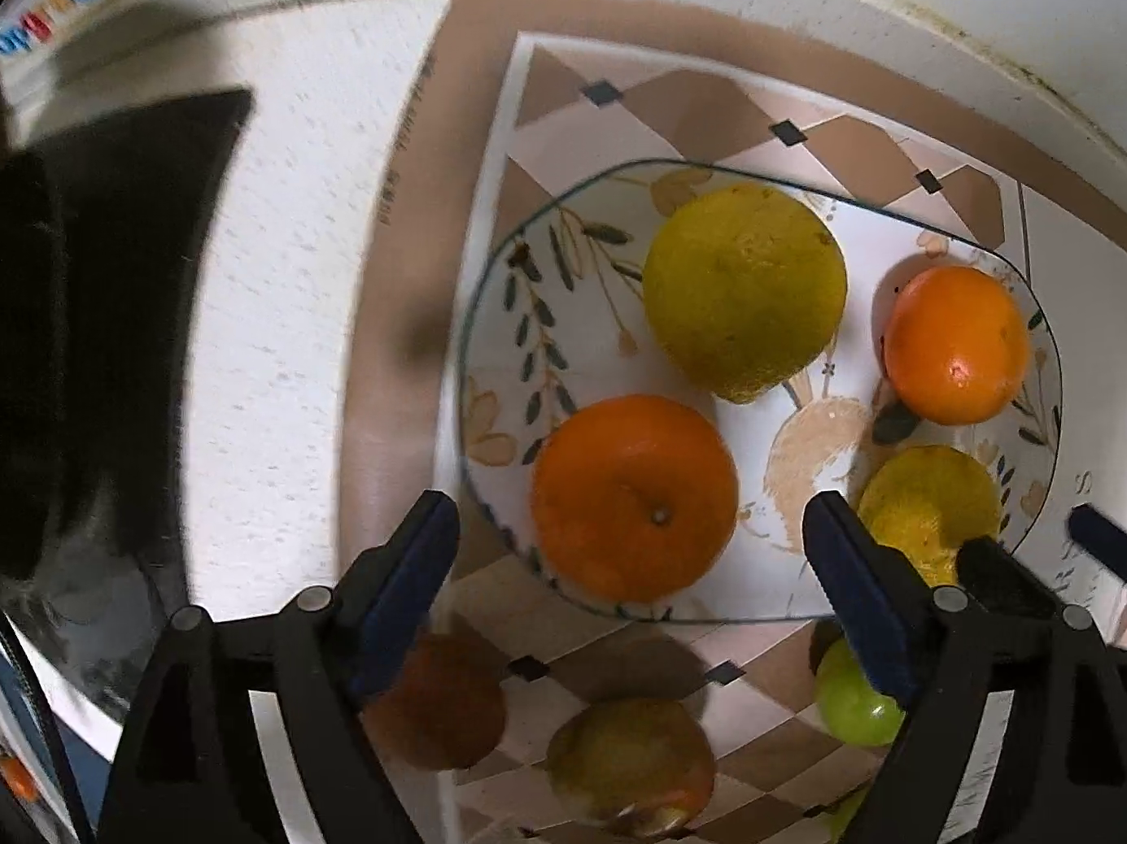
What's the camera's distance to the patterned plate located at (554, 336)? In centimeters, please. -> The patterned plate located at (554, 336) sits about 16.9 centimeters away.
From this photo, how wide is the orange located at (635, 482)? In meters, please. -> Probably around 0.058 meters.
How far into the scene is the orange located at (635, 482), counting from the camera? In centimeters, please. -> About 12.5 centimeters.
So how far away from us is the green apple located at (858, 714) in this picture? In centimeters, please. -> Approximately 14.5 centimeters.
